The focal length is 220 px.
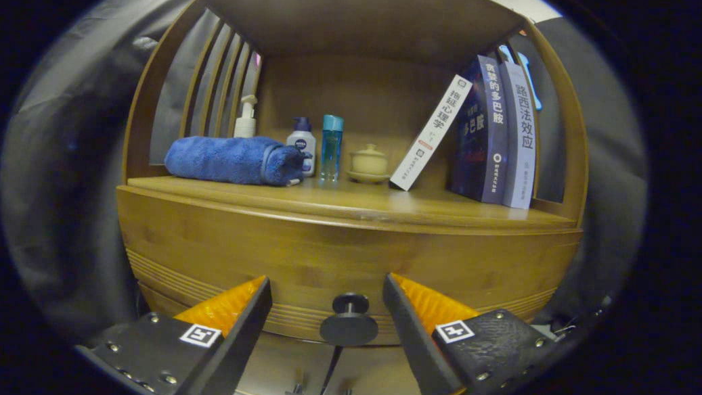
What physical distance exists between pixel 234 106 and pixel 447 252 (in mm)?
467

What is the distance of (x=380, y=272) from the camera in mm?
144

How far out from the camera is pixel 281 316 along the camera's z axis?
0.479 ft

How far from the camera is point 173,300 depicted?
0.143 meters

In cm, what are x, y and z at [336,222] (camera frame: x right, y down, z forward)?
(-0.9, 1.8, 14.3)

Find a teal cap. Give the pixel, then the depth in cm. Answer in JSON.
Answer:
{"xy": [333, 122], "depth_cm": 39.4}

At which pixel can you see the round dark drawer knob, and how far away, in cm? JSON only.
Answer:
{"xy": [349, 322], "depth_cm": 11.3}

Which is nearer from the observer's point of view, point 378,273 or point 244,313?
point 244,313

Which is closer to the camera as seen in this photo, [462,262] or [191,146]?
[462,262]

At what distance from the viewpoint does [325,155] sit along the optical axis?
1.366 feet

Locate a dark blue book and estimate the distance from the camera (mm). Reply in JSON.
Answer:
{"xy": [480, 133], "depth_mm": 282}

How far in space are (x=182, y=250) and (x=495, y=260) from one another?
26.1 cm

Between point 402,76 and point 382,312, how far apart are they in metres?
0.545

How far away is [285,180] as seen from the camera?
240mm

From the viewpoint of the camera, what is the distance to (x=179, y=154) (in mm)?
200

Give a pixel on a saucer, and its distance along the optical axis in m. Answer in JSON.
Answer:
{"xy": [369, 178], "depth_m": 0.397}

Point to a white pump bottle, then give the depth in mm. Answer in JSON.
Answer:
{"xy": [244, 121], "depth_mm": 385}

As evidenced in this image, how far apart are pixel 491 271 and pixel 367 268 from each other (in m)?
0.107

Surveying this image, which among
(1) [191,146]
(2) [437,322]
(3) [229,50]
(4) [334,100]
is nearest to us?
(2) [437,322]

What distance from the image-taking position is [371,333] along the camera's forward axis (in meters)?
0.113

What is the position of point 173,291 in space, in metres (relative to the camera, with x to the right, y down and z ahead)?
(-0.168, 0.106, 0.144)

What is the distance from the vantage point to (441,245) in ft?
0.470

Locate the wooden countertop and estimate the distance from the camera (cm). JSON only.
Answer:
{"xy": [363, 204], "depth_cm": 16.8}
